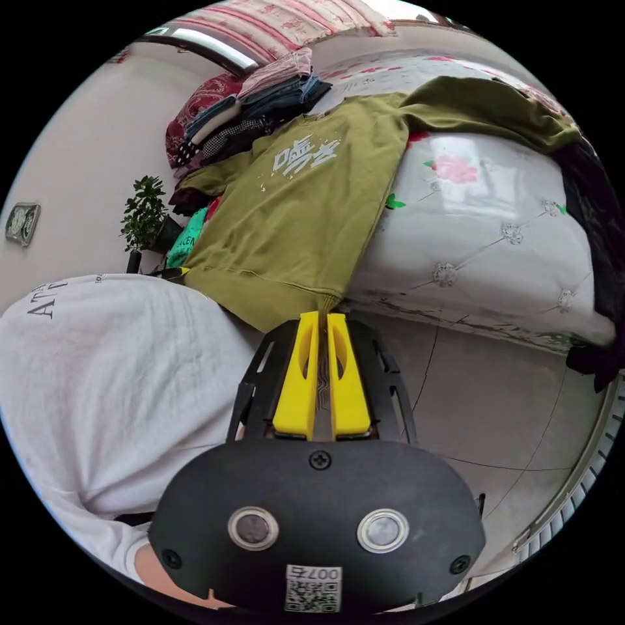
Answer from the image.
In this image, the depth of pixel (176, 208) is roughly 1011 mm.
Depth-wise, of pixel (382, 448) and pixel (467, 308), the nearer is pixel (382, 448).
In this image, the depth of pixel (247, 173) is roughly 721 mm.
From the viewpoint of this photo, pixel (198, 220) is 960 mm away.
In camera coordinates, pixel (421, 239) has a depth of 270 mm.
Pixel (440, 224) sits 250 mm from the camera.
